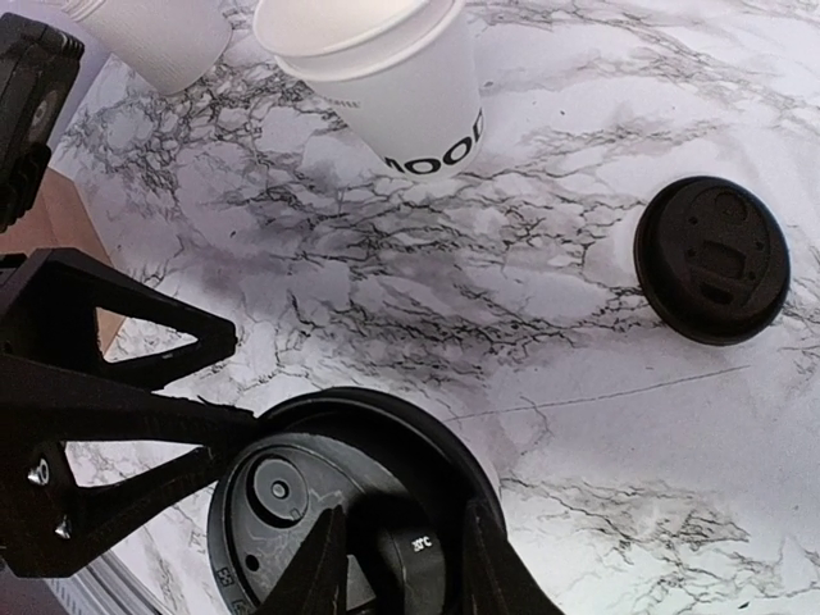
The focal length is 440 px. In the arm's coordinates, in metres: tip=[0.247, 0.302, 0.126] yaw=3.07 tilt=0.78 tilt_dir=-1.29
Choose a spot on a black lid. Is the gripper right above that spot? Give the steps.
Black lid: at (710, 244)
Going straight down, the gripper lands at: (404, 528)
Offset right in the picture ≈ 0.121 m
Offset up in the picture ≈ 0.097 m
Picture right, in the arm's axes = (cos(yaw), sin(yaw)) = (cos(3.07), sin(3.07)) = (-0.997, 0.072)
Picture up, in the arm's axes = (-sin(yaw), cos(yaw)) = (-0.072, -0.997)
Move = offset right × picture right + offset up × picture up = 0.121 × (-0.997, 0.072) + 0.097 × (-0.072, -0.997) = (-0.128, -0.088) m
Goal = tip + move = (0.247, 0.302) + (-0.128, -0.088) = (0.119, 0.214) m
Length of the move = √((-0.128)² + (-0.088)²) = 0.155 m
Lined up (within 0.02 m)? 0.155 ≥ 0.02, so no
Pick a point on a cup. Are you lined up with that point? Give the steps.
Cup: at (391, 64)
Going straight down, the gripper lands at: (404, 528)
Offset right in the picture ≈ -0.007 m
Offset up in the picture ≈ 0.147 m
Picture right, in the arm's axes = (cos(yaw), sin(yaw)) = (cos(3.07), sin(3.07)) = (-0.997, 0.072)
Picture up, in the arm's axes = (-sin(yaw), cos(yaw)) = (-0.072, -0.997)
Move = offset right × picture right + offset up × picture up = -0.007 × (-0.997, 0.072) + 0.147 × (-0.072, -0.997) = (-0.004, -0.147) m
Goal = tip + move = (0.247, 0.302) + (-0.004, -0.147) = (0.243, 0.155) m
Length of the move = √((-0.004)² + (-0.147)²) = 0.147 m
Lined up (within 0.02 m)? 0.147 ≥ 0.02, so no
